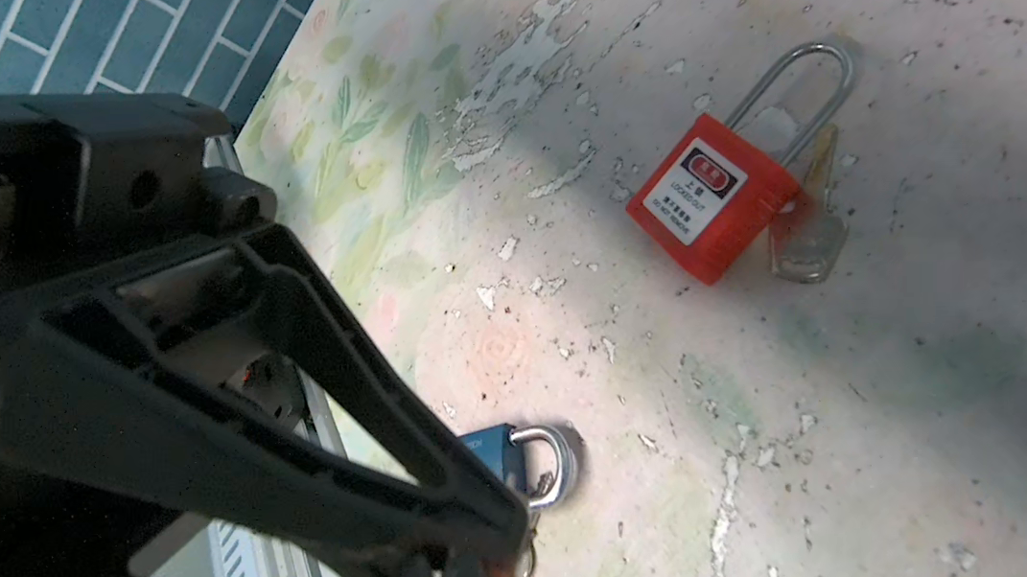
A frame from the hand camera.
If the left and right halves of the photo were swapped, would the red padlock end up in the left half?
yes
From the viewpoint of someone looking back toward the camera, is the red padlock on their left or right?
left
